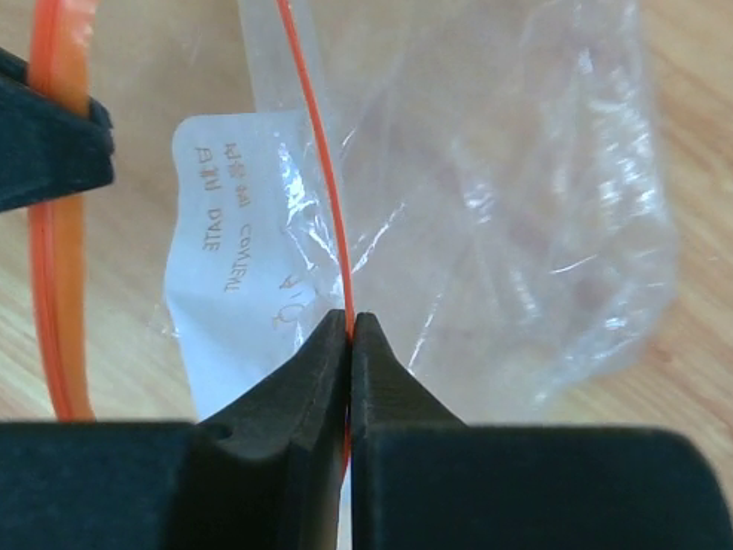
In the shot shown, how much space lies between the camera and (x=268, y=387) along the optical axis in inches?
3.74

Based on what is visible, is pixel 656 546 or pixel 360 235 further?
pixel 360 235

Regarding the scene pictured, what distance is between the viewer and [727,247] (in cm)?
29.5

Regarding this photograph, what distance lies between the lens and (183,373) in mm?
286

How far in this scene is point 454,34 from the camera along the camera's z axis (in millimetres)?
289

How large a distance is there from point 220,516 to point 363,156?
0.851 feet

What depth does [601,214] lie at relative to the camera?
0.959ft

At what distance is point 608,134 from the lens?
292 mm

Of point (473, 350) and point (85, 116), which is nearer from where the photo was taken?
point (85, 116)

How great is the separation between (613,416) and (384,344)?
0.22 metres

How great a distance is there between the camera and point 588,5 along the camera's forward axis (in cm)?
29.1

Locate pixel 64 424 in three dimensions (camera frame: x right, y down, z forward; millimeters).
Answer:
(-18, 9, 35)

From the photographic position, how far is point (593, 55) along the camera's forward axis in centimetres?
29.1

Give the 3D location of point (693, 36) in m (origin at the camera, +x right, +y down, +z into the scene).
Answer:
(0.172, -0.125, 0.293)

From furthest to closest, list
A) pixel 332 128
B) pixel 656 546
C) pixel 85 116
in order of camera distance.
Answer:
1. pixel 332 128
2. pixel 85 116
3. pixel 656 546

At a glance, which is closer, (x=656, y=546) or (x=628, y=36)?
(x=656, y=546)

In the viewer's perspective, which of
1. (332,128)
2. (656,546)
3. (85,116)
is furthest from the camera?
(332,128)

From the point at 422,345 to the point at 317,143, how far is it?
0.373 ft

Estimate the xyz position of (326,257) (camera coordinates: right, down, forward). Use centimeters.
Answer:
(-2.0, -0.9, 28.9)

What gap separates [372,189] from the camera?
289mm

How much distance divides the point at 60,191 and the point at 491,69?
23.2 cm

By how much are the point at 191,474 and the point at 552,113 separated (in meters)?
0.29

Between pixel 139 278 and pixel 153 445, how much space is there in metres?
0.27
